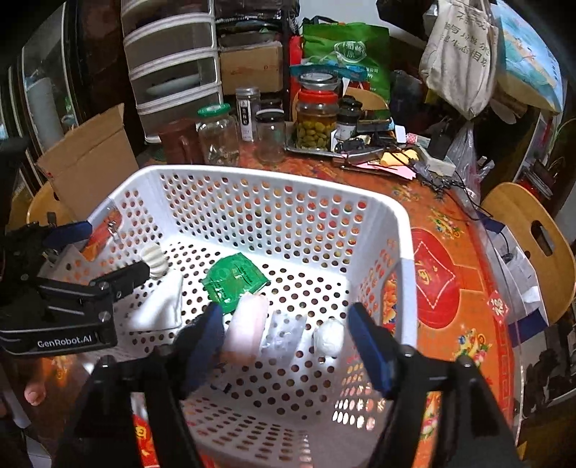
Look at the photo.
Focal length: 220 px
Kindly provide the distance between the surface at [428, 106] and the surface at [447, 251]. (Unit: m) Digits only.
0.827
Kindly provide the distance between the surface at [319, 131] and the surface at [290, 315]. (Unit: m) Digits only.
0.389
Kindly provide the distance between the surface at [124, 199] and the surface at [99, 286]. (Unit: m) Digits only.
0.167
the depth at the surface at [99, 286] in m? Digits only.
0.094
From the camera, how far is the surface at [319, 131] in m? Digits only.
0.430
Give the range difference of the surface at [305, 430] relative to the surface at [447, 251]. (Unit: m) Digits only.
-0.149
